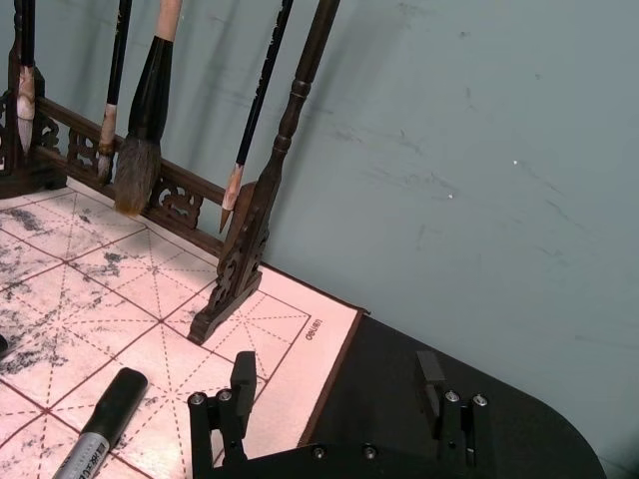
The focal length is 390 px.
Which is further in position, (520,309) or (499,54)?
(520,309)

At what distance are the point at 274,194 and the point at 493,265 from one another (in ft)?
0.75

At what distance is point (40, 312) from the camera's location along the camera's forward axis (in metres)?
0.28

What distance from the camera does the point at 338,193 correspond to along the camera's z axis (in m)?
0.40

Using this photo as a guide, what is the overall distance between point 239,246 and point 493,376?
309 millimetres

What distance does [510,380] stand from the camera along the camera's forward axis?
0.41 meters

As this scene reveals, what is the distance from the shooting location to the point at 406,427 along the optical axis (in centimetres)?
29.9

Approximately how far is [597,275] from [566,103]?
0.16 meters

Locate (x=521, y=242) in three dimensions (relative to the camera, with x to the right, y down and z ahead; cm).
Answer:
(19.0, 0.2, 36.8)

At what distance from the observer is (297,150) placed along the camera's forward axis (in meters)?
0.40

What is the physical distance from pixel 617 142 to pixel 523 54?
0.350 feet

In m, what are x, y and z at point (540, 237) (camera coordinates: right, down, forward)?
(0.204, -0.003, 0.361)

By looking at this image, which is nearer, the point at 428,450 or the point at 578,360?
the point at 428,450

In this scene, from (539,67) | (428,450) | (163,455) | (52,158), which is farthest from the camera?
(52,158)

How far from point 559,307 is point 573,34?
0.24m

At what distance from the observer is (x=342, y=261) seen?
42.6 cm

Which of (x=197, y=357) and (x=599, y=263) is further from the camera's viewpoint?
(x=599, y=263)

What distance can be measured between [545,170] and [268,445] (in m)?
0.32

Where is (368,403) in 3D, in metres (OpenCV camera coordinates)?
(0.038, 0.128, 0.307)

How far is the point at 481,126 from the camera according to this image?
0.35 metres

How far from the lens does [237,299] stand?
0.34m

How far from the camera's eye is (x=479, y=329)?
406mm

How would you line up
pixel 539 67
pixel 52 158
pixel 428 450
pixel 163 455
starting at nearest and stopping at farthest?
1. pixel 163 455
2. pixel 428 450
3. pixel 539 67
4. pixel 52 158
